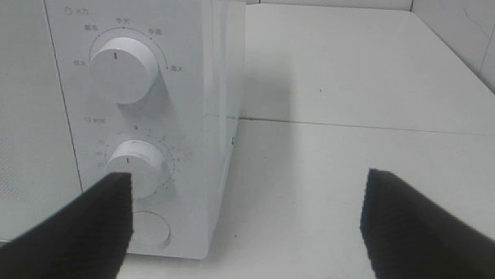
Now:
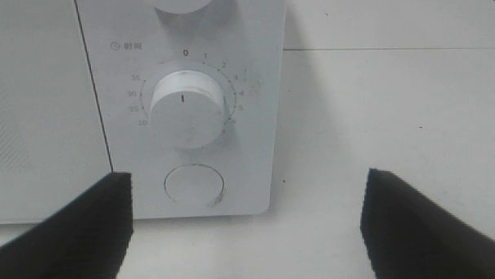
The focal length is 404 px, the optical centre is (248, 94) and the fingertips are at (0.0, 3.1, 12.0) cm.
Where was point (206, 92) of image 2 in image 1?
[145, 157]
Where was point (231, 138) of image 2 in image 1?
[173, 193]
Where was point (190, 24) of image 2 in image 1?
[137, 109]
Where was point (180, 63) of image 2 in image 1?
[132, 135]
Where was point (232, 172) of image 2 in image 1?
[175, 221]
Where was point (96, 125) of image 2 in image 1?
[74, 174]
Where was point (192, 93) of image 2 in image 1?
[134, 157]
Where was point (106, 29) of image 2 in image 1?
[81, 108]
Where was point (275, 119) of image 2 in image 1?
[204, 181]
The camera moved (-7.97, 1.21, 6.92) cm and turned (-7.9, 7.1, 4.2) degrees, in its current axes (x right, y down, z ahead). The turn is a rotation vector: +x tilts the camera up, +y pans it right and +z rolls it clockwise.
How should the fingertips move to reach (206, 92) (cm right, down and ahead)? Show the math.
Same point in image 1: (145, 157)
Lens distortion: small
Corrected for the turn = (145, 157) rotated by (7.9, -7.1, -4.2) degrees = (94, 112)
Parallax in x = 94 - 206 = -112 px
Pixels from centre = 94 - 248 = -154 px
Depth = (focal length * move right - pixels from centre * move ahead) / parallax = (404 * (-7.97) - (-154) * 6.92) / (-112) = (-3219.88 - (-1065.68)) / (-112) = -2154.2 / (-112) = 19.2 cm
Right of the camera = (x - centre x) * depth / focal length = (206 - 248) * 19.2 / 404 = -2.0 cm
Down from the camera = (y - centre y) * depth / focal length = (92 - 94) * 19.2 / 404 = -0.1 cm
Offset = (right, down, depth) - fingertips = (-2.0, -0.1, 19.2) - (0.0, 3.1, 12.0) = (-2.0, -3.2, 7.2) cm
Would closing now pinch that exact spot? no
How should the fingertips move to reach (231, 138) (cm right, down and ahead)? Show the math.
Same point in image 1: (173, 193)
Lens distortion: small
Corrected for the turn = (173, 193) rotated by (7.9, -7.1, -4.2) degrees = (128, 145)
Parallax in x = 128 - 231 = -103 px
Pixels from centre = 128 - 248 = -120 px
Depth = (focal length * move right - pixels from centre * move ahead) / parallax = (404 * (-7.97) - (-120) * 6.92) / (-103) = (-3219.88 - (-830.4)) / (-103) = -2389.48 / (-103) = 23.2 cm
Right of the camera = (x - centre x) * depth / focal length = (231 - 248) * 23.2 / 404 = -1.0 cm
Down from the camera = (y - centre y) * depth / focal length = (138 - 94) * 23.2 / 404 = 2.5 cm
Offset = (right, down, depth) - fingertips = (-1.0, 2.5, 23.2) - (0.0, 3.1, 12.0) = (-1.0, -0.6, 11.2) cm
Would closing now pinch that exact spot? no
